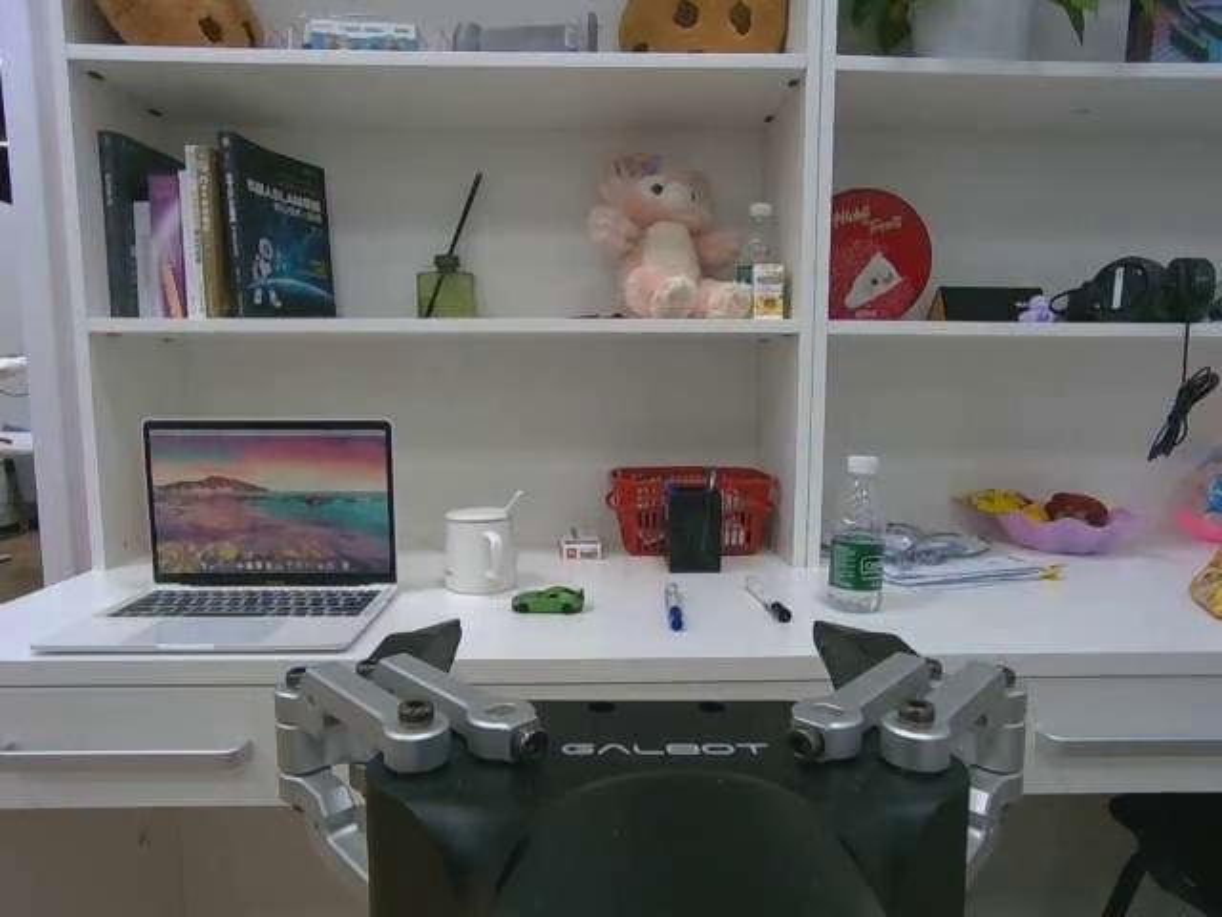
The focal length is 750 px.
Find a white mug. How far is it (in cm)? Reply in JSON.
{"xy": [482, 554], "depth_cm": 90.3}
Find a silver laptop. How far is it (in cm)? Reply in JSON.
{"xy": [270, 514], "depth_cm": 89.9}
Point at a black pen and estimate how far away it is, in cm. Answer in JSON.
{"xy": [753, 583], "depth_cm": 93.5}
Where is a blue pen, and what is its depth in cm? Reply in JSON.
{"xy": [673, 591], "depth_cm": 89.5}
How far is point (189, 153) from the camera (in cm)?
100.0
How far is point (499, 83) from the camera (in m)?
1.01
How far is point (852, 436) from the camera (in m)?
1.26
